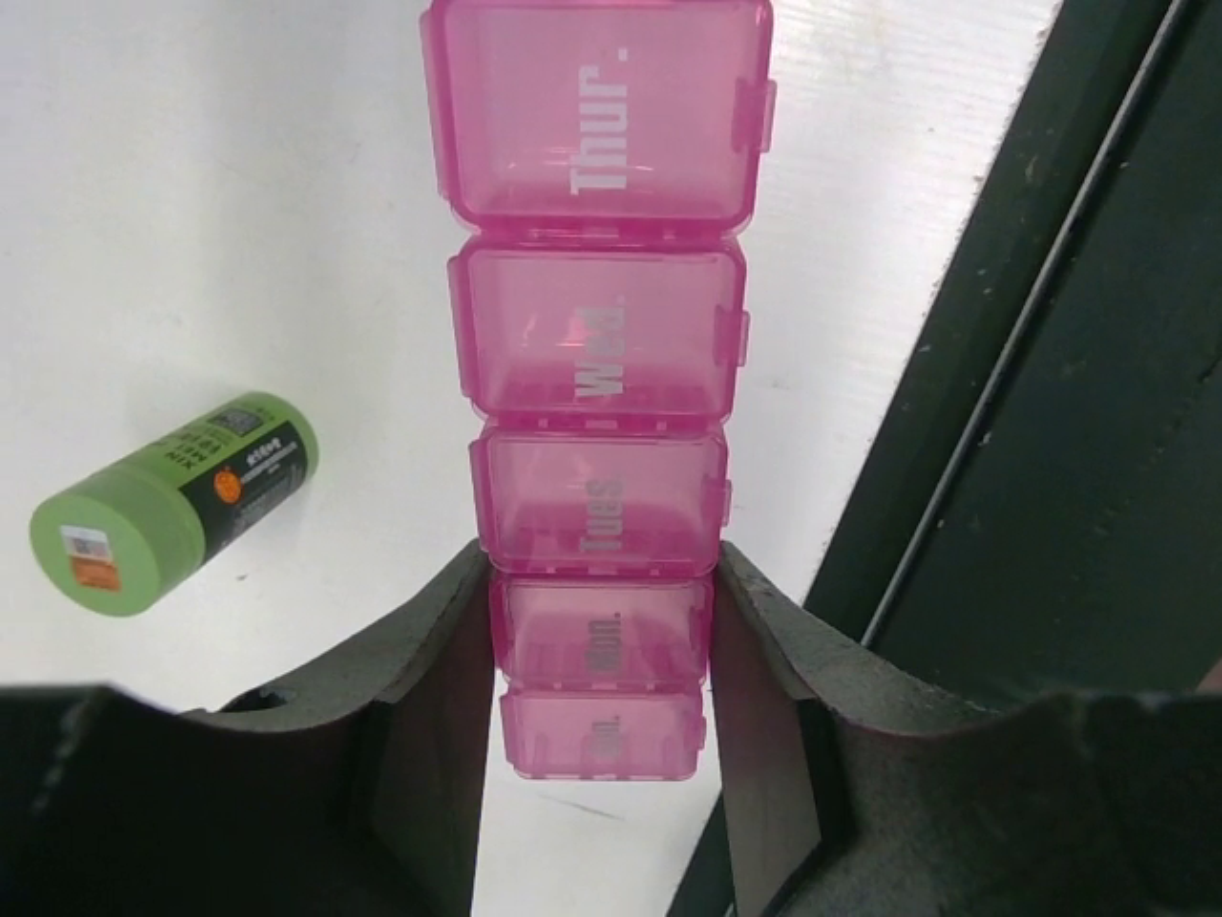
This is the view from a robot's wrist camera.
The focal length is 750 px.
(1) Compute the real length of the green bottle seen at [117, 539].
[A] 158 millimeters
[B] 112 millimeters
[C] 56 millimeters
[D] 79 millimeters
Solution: [B]
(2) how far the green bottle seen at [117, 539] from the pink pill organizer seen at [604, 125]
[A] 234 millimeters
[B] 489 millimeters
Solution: [A]
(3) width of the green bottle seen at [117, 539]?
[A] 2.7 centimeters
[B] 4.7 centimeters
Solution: [B]
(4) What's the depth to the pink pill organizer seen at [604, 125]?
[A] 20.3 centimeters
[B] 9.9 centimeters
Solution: [B]
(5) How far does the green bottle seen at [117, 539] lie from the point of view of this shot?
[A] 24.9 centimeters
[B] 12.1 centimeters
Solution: [A]
